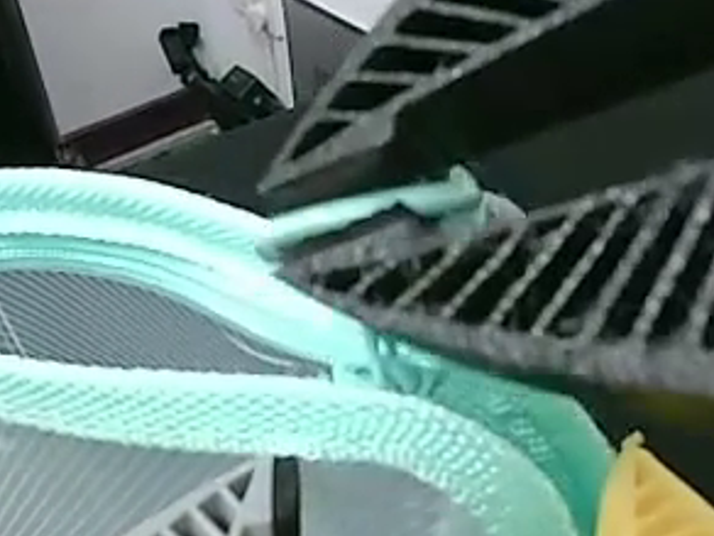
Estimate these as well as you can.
The spot at pixel (x=182, y=18) nearer to the lens than the spot at pixel (x=121, y=385)?
Answer:
no
is the camera less than 80 mm away from the spot at pixel (x=676, y=15)
Answer:
no
Is the spot at pixel (x=336, y=204) less than 300 mm from the camera?
Answer:
yes
How far is the spot at pixel (x=695, y=138) located from the spot at pixel (x=336, y=204)?
Answer:
471 mm
Where along the depth axis is the spot at pixel (x=695, y=138), counting from the camera?
Answer:
552 mm
